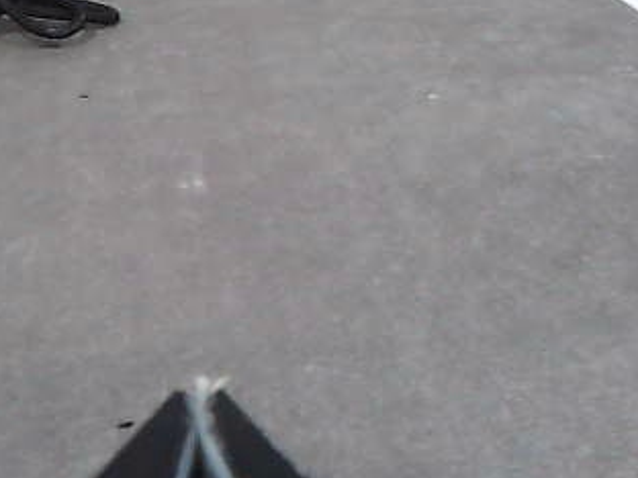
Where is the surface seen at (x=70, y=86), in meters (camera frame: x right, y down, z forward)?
(-0.134, -0.083, 0.486)

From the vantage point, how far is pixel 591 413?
317 millimetres

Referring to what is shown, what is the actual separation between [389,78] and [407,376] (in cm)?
25.0

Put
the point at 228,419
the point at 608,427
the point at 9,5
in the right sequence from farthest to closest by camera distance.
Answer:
the point at 9,5 > the point at 608,427 > the point at 228,419

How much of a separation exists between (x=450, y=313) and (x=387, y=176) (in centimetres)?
10.0

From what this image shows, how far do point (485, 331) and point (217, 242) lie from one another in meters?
0.111

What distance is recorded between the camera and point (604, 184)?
0.446m

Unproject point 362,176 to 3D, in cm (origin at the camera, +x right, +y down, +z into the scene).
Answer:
(2.0, -2.9, 43.2)

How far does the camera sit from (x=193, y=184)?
0.412m

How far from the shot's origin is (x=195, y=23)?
57.9cm

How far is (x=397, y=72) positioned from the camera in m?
0.536

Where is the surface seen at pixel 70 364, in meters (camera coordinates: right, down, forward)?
(-0.084, 0.043, 0.306)

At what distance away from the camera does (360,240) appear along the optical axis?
15.30 inches

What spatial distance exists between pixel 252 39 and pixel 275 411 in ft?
1.043

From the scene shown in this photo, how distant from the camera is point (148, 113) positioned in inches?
18.42

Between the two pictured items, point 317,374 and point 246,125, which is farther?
point 246,125

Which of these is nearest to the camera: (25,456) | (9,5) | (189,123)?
(25,456)

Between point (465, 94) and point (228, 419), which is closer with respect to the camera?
point (228, 419)

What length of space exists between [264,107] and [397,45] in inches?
4.83

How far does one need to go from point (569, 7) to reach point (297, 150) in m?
0.293

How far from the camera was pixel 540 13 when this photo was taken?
2.097 feet

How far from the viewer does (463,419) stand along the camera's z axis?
30.7 centimetres

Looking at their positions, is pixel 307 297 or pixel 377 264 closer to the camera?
pixel 307 297
